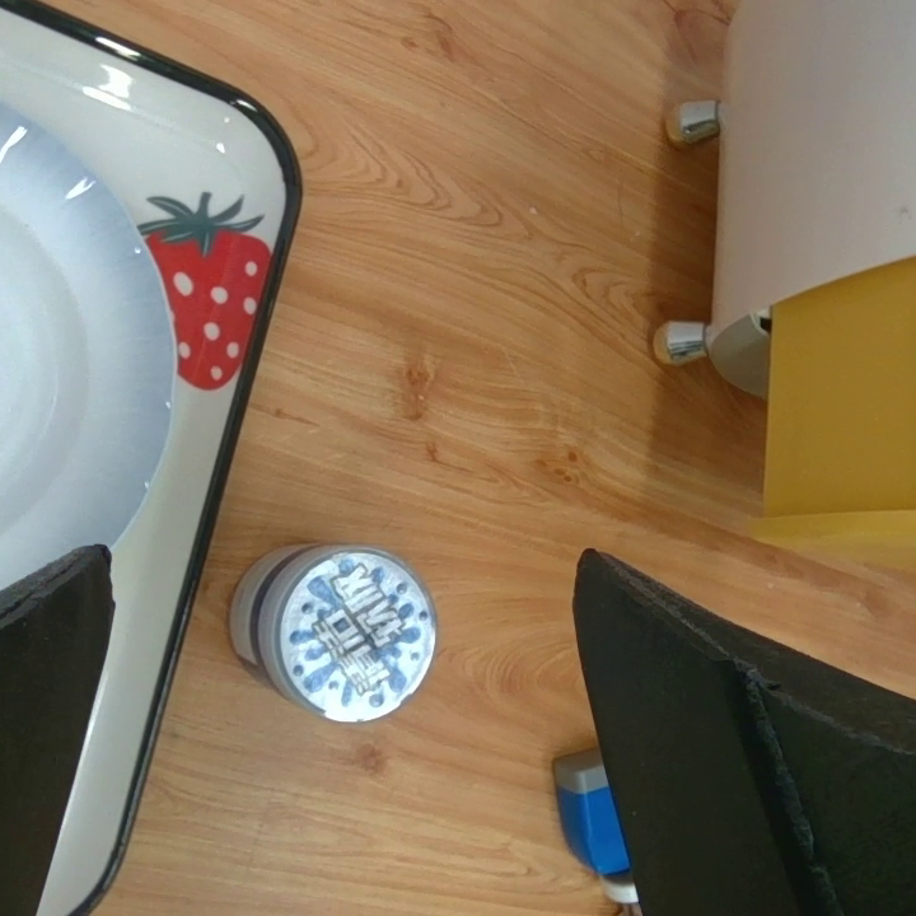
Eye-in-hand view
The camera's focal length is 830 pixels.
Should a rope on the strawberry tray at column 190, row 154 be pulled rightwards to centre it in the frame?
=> yes
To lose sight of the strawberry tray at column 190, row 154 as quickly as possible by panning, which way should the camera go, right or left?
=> right
